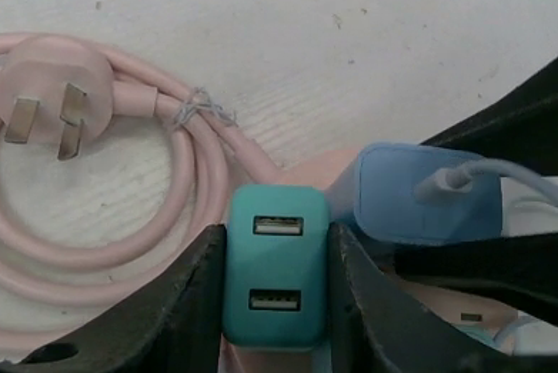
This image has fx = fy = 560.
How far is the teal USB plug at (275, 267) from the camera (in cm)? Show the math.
Physical size ≈ 3.9 cm
Edge pixels: (273, 349), (278, 187)
Size in pixels = sqrt((278 - 273)^2 + (349 - 187)^2) = 162 px
Depth = focal length * physical size / size in pixels = 560 * 3.9 / 162 = 13.5 cm
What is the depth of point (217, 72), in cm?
22.7
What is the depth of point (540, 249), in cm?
12.1
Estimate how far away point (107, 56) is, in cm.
20.1
